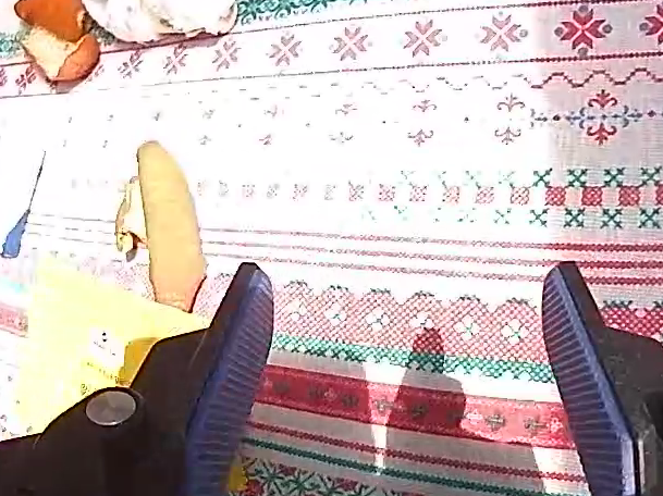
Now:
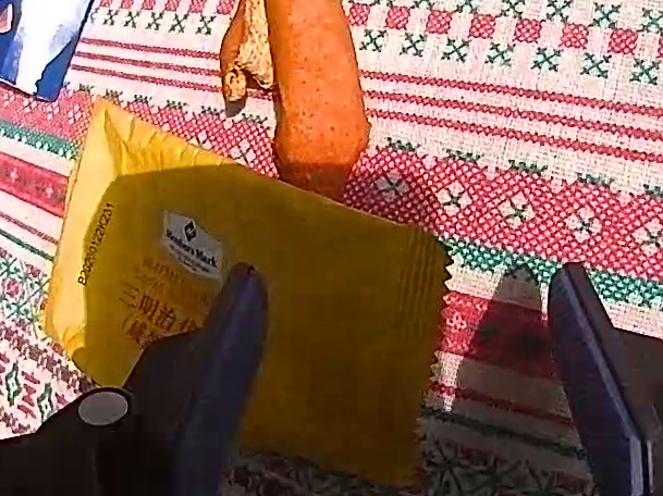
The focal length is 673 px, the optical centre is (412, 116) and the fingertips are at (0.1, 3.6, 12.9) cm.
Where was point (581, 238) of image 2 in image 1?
[377, 328]
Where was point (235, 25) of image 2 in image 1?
[124, 201]
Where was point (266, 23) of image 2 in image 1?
[140, 199]
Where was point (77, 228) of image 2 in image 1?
[34, 343]
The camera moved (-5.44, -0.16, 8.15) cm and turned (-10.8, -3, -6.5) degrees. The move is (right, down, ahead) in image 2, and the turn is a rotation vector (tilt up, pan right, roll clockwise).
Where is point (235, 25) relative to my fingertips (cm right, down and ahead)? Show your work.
Same point in image 1: (124, 201)
Lens distortion: too large to triangulate
Estimated depth ~ 17.2 cm
Right of the camera ~ -4.7 cm
Down from the camera ~ -2.4 cm
Offset = (right, down, depth) - fingertips = (-4.7, -2.4, 17.2) - (0.1, 3.6, 12.9) = (-4.8, -6.0, 4.3) cm
Is that point where the fingertips would close? no
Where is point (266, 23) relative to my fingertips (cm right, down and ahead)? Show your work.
Same point in image 1: (140, 199)
Lens distortion: too large to triangulate
Estimated depth ~ 16.7 cm
Right of the camera = (x - centre x) * depth / focal length = (266 - 412) * 16.7 / 673 = -3.6 cm
Down from the camera = (y - centre y) * depth / focal length = (23 - 116) * 16.7 / 673 = -2.3 cm
Offset = (right, down, depth) - fingertips = (-3.6, -2.3, 16.7) - (0.1, 3.6, 12.9) = (-3.7, -5.9, 3.8) cm
Is that point where the fingertips would close? no
